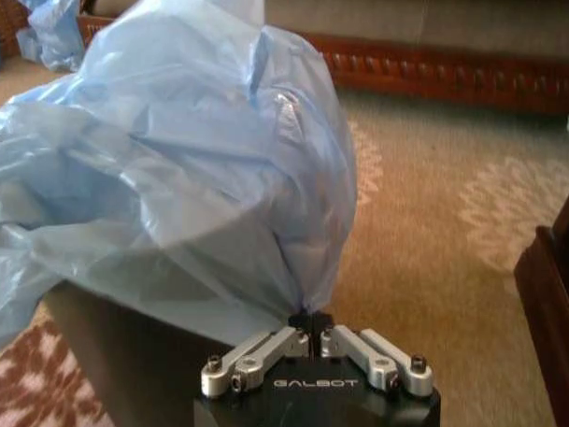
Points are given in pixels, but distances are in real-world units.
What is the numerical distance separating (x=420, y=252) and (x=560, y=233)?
184 millimetres

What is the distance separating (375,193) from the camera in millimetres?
621

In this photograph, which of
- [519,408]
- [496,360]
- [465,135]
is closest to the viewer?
[519,408]

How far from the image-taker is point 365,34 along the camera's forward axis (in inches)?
27.73

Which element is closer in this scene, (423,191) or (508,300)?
(508,300)

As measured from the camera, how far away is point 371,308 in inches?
17.73

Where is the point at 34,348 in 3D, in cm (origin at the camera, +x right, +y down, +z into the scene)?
(-34.9, 14.2, 42.4)

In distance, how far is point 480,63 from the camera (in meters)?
0.656

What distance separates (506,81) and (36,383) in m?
0.932

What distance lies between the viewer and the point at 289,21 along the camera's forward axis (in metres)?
0.743

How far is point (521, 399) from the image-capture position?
1.188 ft

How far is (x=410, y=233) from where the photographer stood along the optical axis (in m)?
0.549

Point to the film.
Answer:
(184, 179)

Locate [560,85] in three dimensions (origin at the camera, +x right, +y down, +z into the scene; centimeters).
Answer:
(58.4, -20.3, 63.4)

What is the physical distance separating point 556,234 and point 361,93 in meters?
0.595

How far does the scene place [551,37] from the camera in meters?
0.607

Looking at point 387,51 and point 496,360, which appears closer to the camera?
point 496,360

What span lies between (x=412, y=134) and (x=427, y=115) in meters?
0.098
